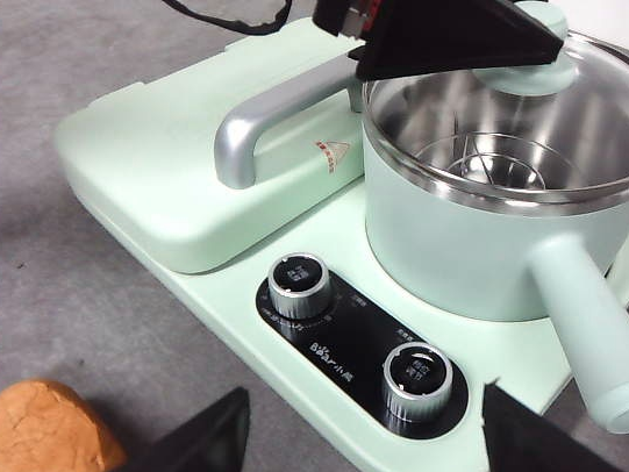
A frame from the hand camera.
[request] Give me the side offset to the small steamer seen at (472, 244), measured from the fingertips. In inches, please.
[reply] Roughly 2.0 in right for the small steamer seen at (472, 244).
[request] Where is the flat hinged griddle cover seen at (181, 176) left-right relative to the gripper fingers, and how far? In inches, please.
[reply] Just about 4.4 in left.
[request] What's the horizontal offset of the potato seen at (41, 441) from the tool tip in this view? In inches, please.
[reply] 6.2 in left, approximately.
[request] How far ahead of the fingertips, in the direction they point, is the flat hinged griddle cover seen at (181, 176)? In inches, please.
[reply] Approximately 8.5 in.
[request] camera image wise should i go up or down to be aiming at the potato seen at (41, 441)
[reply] Down from the camera's view.
